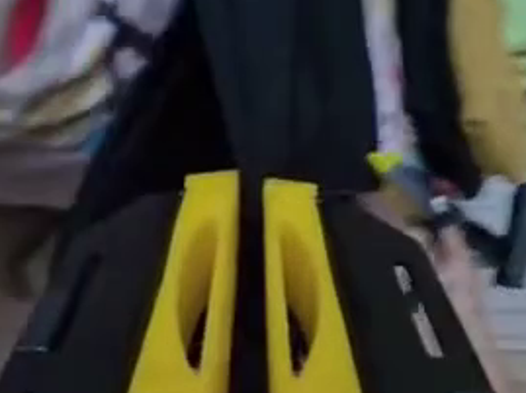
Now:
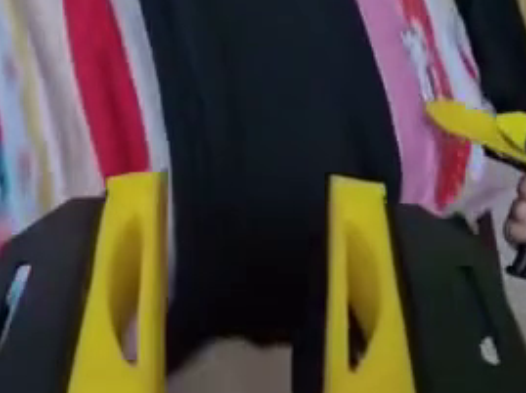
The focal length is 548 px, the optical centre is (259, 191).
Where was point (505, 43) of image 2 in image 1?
[431, 67]
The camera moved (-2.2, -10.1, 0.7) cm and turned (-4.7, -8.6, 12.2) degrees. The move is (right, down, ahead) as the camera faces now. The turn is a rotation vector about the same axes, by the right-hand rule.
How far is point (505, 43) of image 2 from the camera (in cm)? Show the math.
Match in image 1: (431, 67)
Lens distortion: too large to triangulate
Depth ≈ 64.8 cm
